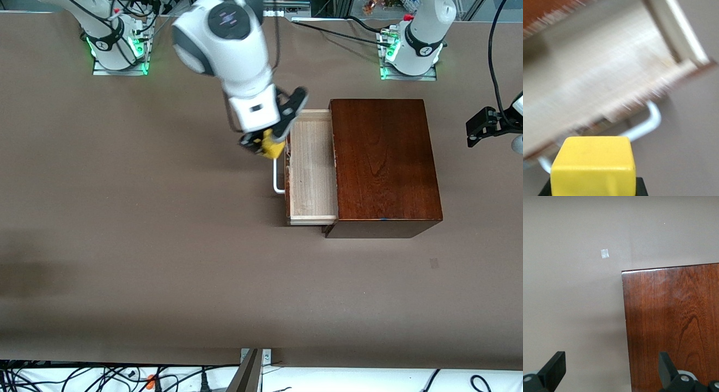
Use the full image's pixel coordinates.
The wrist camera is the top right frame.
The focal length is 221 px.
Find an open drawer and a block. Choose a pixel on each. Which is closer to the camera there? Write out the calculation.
Open drawer: at (571, 103), depth ≈ 31.7 cm
Block: at (593, 185), depth ≈ 12.9 cm
Compare the depths: 12.9 < 31.7
Closer: block
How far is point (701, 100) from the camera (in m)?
0.44
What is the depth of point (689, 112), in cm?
43.6
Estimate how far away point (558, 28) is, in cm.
31.5
